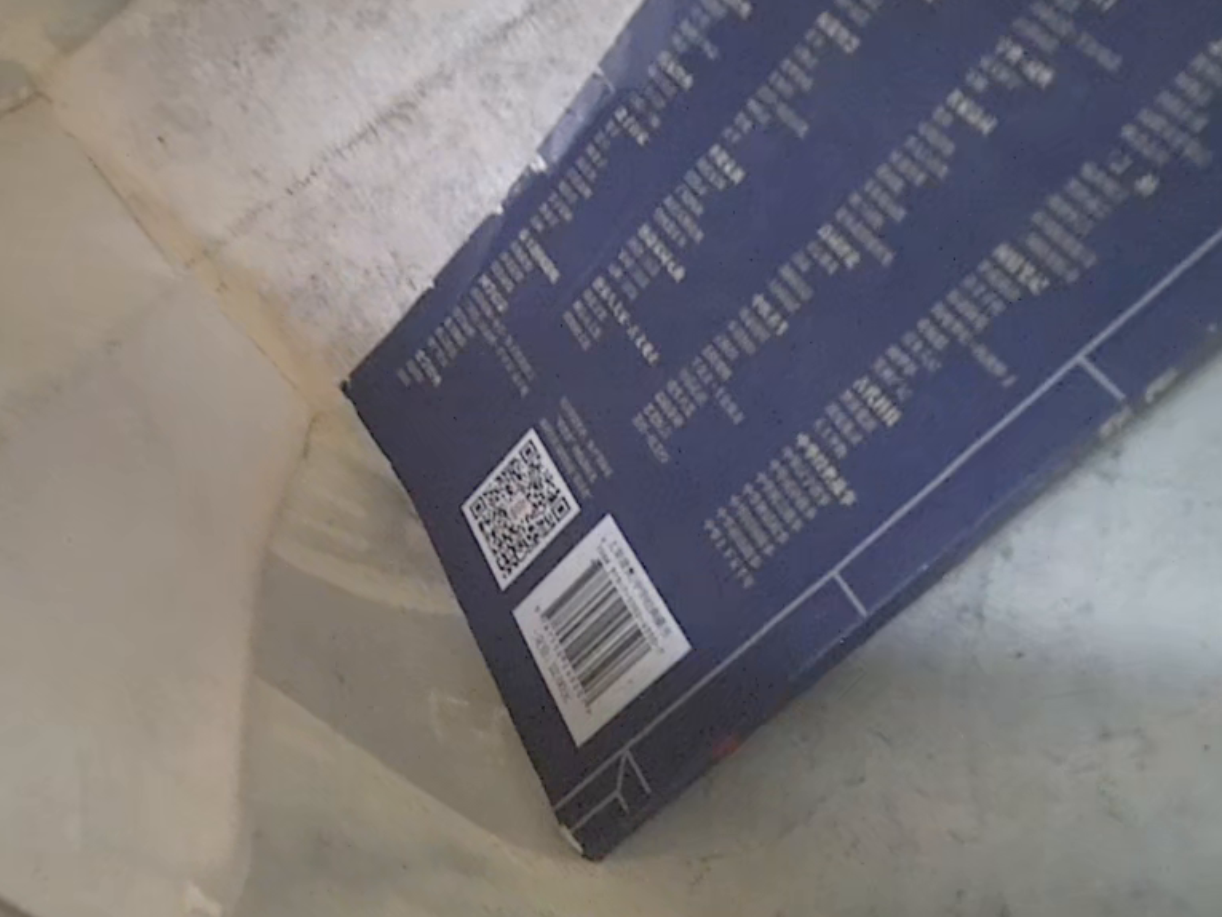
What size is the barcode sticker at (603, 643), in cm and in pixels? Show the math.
Actual size ≈ 2.7 cm
Edges: (555, 567), (636, 695)
Size in pixels = √((636 - 555)² + (695 - 567)²) = 151 px
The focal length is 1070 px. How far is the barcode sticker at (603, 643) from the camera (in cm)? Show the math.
Depth = focal length × actual size / size in pixels = 1070 × 2.7 / 151 = 19.1 cm
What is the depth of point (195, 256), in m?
0.233
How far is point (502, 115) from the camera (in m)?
0.216
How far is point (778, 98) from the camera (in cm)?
18.4
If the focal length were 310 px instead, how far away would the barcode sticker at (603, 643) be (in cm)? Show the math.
Depth = focal length × actual size / size in pixels = 310 × 2.7 / 151 = 5.5 cm
